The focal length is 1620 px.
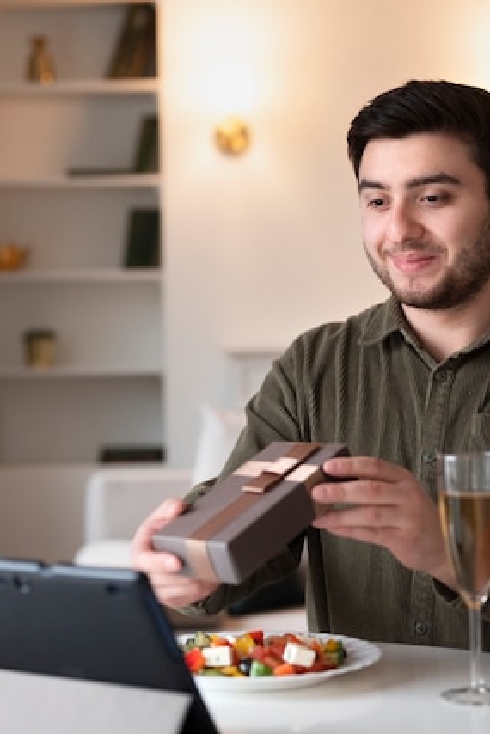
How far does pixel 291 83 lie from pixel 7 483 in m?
1.78

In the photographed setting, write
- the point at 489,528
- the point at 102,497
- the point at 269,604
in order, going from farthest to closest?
the point at 102,497 > the point at 269,604 > the point at 489,528

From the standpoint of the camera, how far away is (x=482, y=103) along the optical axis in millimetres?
1957

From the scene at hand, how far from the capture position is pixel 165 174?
228 inches

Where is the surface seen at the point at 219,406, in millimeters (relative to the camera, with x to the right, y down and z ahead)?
(-94, 144, 5889)

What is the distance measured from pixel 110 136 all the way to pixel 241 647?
4660mm

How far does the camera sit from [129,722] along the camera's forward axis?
50.3 inches

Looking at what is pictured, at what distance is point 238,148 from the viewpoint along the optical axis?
5.75 metres

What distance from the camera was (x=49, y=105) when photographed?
19.8 feet

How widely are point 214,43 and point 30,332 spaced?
1.25m

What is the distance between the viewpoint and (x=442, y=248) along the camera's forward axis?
1931mm

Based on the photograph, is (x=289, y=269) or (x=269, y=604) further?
(x=289, y=269)

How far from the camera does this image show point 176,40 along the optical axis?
5775mm

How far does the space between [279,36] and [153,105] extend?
582mm

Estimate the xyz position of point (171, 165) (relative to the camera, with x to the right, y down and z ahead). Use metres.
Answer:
(-0.27, -0.72, 5.79)

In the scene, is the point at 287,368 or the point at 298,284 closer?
the point at 287,368

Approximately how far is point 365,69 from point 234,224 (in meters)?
0.73

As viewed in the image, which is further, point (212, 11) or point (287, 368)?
point (212, 11)

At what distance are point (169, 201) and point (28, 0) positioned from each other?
901 mm

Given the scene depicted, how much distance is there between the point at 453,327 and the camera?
2008 millimetres

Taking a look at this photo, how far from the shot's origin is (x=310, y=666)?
152 centimetres

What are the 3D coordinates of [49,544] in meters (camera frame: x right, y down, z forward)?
(-0.71, 0.64, 5.90)

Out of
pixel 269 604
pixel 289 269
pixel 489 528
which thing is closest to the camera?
pixel 489 528
